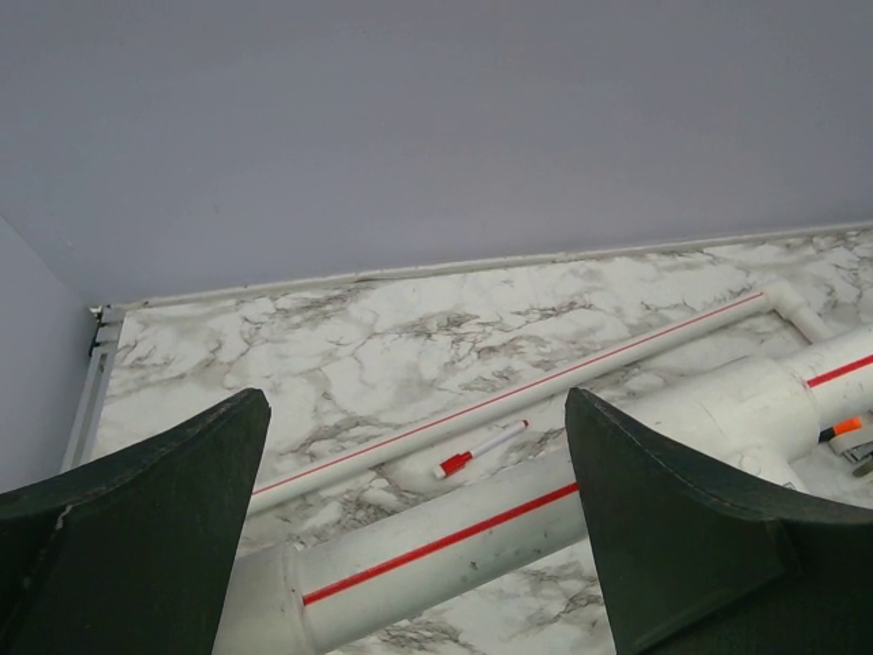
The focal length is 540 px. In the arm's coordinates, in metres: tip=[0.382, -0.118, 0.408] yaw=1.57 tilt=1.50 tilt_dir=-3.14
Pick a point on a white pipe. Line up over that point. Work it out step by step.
White pipe: pixel (325, 471)
Going straight down, the gripper lands at: (428, 618)
Offset right in the picture: about -0.106 m
Offset up in the picture: about 0.130 m
Picture right, in the arm's axes = (cos(yaw), sin(yaw)) = (cos(1.57), sin(1.57)) = (0.001, 1.000)
Picture up, in the arm's axes = (-sin(yaw), cos(yaw)) = (-1.000, 0.001)
Move = offset right * picture right + offset up * picture up = -0.106 * (0.001, 1.000) + 0.130 * (-1.000, 0.001) = (-0.130, -0.106) m
New position = tip + move = (0.382, -0.118) + (-0.130, -0.106) = (0.252, -0.224) m
Length of the move = sqrt((-0.130)^2 + (-0.106)^2) = 0.168 m
Lined up already (within 0.02 m)? 0.168 >= 0.02, so no
